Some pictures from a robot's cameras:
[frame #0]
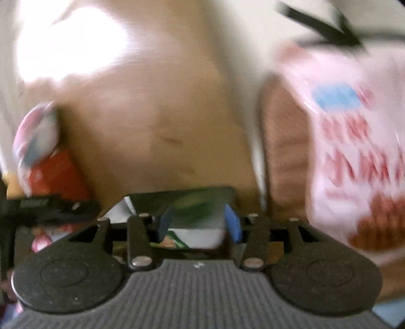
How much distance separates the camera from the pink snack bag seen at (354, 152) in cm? 12.1
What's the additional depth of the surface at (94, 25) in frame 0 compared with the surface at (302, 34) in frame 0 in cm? 7.6
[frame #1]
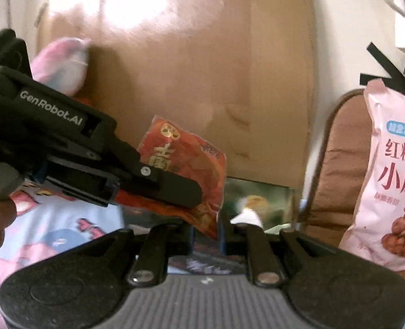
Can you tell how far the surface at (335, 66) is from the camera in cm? 23.2
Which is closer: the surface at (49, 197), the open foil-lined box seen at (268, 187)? open foil-lined box seen at (268, 187)
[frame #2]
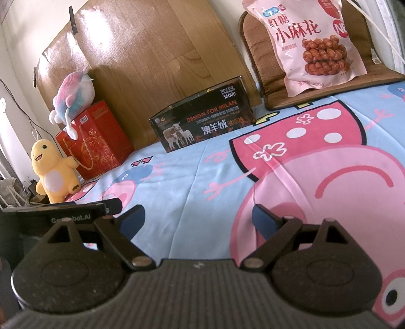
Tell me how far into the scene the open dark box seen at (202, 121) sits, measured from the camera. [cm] 34.7
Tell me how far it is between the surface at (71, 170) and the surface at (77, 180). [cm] 3.9
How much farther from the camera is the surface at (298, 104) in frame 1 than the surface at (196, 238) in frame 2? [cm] 9.3
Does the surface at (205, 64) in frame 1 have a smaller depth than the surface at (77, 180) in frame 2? Yes.
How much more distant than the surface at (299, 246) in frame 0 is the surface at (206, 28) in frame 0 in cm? 13.4
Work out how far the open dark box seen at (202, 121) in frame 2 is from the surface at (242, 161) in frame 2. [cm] 14.5
